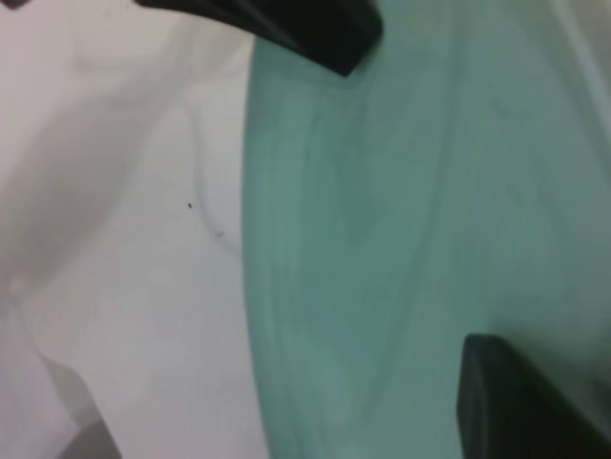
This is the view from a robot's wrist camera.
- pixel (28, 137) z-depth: 19.0 inches
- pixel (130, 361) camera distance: 14.4 inches
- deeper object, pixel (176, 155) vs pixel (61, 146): Pixel (61, 146)
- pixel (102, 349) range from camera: 15.0 inches
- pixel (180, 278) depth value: 14.3 inches
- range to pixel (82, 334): 15.5 inches
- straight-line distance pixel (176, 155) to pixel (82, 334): 5.3 inches
